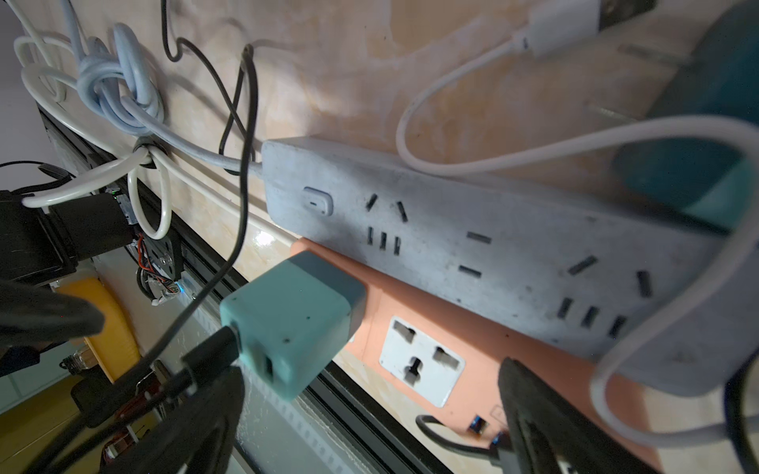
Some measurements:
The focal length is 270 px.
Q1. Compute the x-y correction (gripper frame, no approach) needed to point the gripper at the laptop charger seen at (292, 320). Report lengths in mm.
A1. I'd say 30 millimeters left and 15 millimeters up.

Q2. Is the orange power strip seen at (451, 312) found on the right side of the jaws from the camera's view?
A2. Yes.

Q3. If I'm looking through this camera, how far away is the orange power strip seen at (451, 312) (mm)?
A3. The orange power strip seen at (451, 312) sits about 111 millimeters away.

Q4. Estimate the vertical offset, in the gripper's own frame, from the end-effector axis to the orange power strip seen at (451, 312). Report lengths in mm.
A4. Moving 9 millimeters up aligns it.

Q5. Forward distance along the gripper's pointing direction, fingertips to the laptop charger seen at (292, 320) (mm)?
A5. I'd say 13 millimeters.

